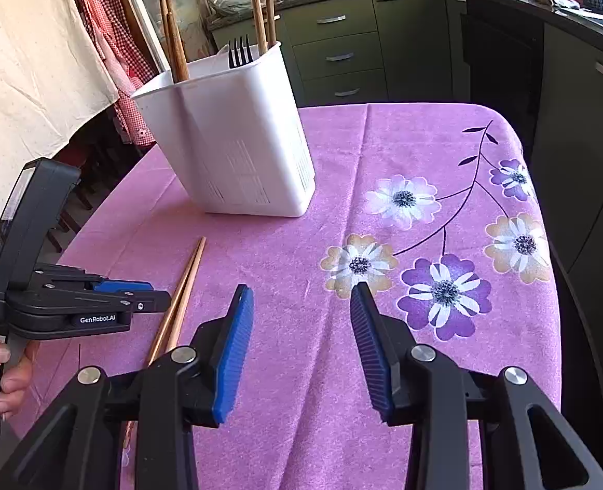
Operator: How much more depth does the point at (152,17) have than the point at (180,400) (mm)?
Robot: 878
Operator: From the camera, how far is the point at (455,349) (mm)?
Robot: 188
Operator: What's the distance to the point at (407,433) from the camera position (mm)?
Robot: 163
